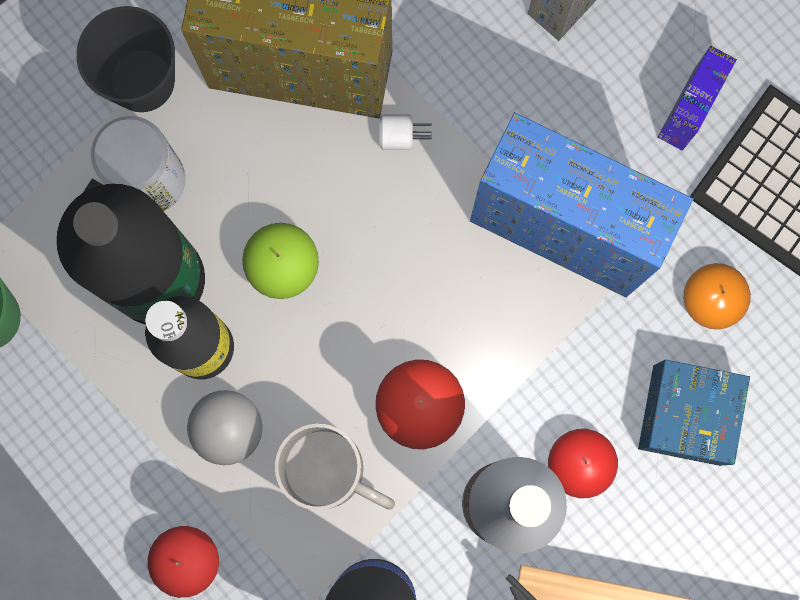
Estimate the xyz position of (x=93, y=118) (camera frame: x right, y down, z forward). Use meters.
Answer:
(-0.286, -0.169, 1.508)

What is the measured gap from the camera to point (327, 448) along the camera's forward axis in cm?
146.7

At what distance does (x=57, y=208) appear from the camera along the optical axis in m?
1.497

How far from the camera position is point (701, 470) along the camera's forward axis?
4.819 ft

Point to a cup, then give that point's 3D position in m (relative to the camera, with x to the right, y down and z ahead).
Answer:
(128, 58), at (-0.253, -0.225, 1.510)

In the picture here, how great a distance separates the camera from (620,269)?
1.372 meters

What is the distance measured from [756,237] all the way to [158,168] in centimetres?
54.4

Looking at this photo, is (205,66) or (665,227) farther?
(205,66)

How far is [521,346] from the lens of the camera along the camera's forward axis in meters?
1.482

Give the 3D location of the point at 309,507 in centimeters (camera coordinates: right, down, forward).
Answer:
(-7.7, 17.6, 136.9)

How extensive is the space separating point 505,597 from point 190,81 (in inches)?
21.93

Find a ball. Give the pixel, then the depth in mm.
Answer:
(224,427), 1406 mm

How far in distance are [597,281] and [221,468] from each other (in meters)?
0.382

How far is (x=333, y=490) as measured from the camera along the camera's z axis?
57.56 inches

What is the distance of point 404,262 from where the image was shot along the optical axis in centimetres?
149.1

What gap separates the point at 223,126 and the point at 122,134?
0.480 ft

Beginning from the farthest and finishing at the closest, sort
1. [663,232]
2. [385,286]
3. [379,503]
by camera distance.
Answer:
[385,286] → [379,503] → [663,232]

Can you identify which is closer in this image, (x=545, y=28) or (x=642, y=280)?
(x=642, y=280)

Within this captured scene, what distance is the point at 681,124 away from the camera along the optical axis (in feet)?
4.687
